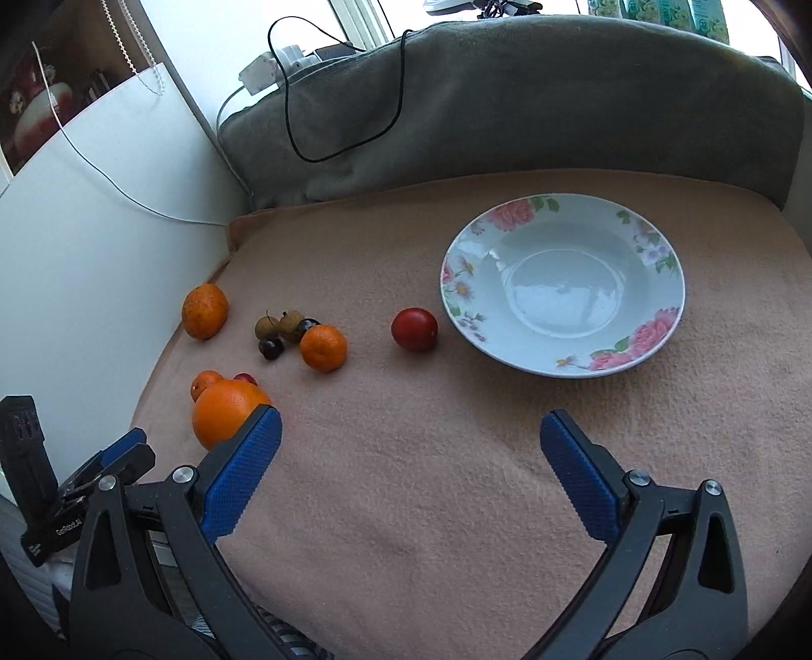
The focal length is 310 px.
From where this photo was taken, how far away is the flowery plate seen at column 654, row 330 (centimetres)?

14.3cm

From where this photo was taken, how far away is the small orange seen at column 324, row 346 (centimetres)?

22.9cm

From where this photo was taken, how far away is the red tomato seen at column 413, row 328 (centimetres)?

21.5cm

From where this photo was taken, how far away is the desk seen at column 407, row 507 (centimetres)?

15.6cm

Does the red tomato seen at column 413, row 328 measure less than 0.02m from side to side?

no

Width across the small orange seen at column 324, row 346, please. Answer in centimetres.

3.7cm

